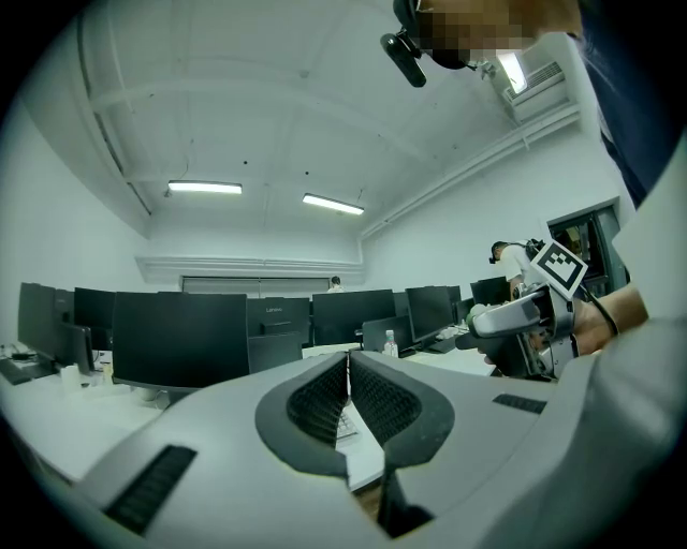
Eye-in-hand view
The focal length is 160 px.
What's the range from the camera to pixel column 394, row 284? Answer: About 344.1 cm.
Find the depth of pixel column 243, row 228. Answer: About 302.6 cm.
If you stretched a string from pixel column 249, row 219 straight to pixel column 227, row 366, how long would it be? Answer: About 352.5 cm.
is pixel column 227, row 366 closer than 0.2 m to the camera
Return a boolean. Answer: False
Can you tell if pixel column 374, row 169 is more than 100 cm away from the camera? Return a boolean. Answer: True
